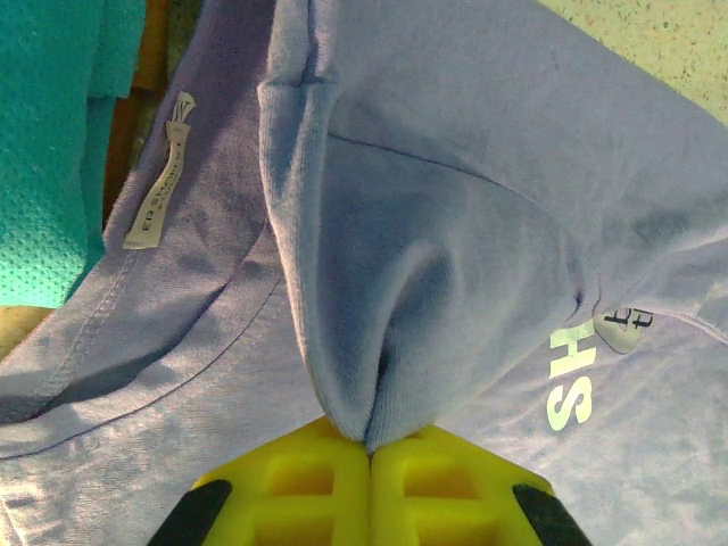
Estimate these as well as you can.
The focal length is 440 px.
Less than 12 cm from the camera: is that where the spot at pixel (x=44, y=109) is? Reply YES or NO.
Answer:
YES
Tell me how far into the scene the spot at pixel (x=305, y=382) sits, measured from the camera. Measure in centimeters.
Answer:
17.4 cm
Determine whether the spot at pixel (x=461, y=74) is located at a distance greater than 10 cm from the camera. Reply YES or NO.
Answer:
YES
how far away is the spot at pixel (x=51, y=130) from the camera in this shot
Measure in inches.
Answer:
3.0 in
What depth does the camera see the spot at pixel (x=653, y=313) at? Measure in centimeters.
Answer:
25.6 cm
